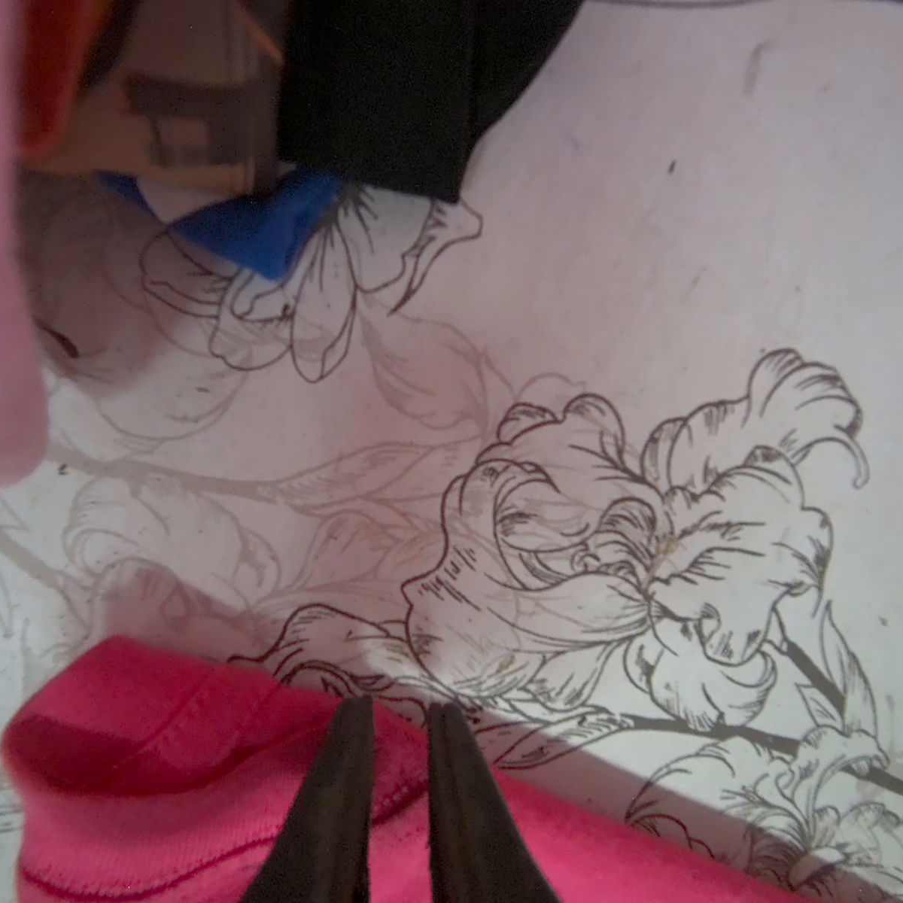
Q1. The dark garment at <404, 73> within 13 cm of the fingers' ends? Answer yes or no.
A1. Yes.

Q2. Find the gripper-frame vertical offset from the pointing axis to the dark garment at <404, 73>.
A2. 9.9 cm up.

